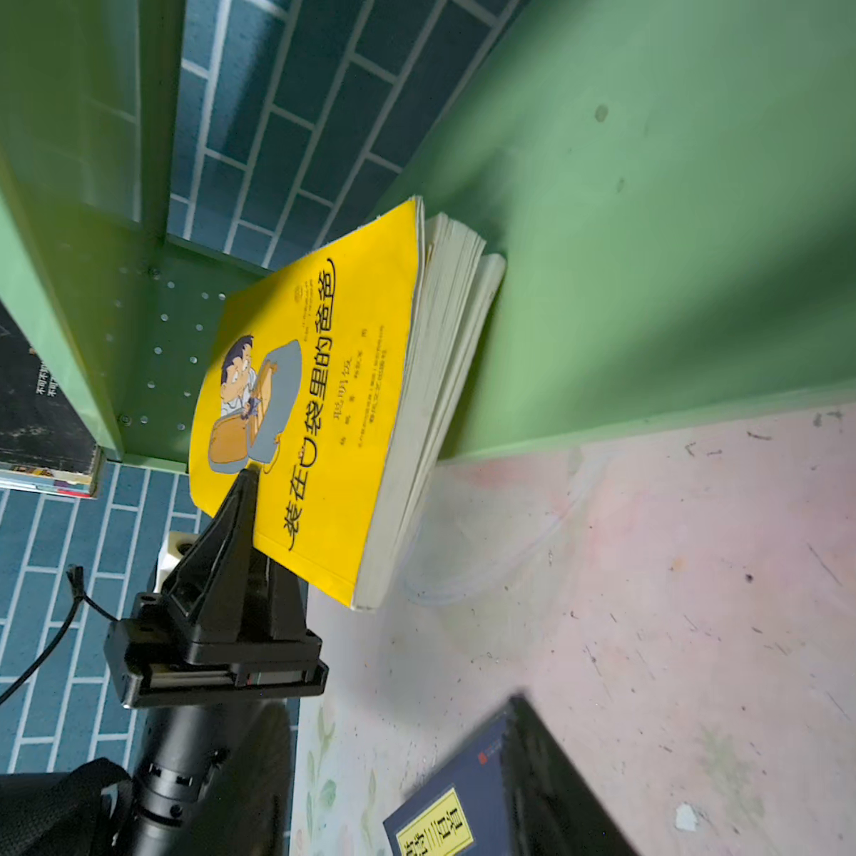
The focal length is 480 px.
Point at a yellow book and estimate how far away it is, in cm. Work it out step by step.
Position in the image: (344, 346)
Opposite edges: (271, 556), (392, 210)
Apparent span = sqrt((392 - 271)^2 + (556 - 210)^2) = 367 px
Real span: about 14.9 cm
Distance = focal length * real span / apparent span = 480 * 14.9 / 367 = 19.5 cm
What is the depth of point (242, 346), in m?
0.316
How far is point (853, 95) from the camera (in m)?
0.103
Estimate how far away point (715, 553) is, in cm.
23.1
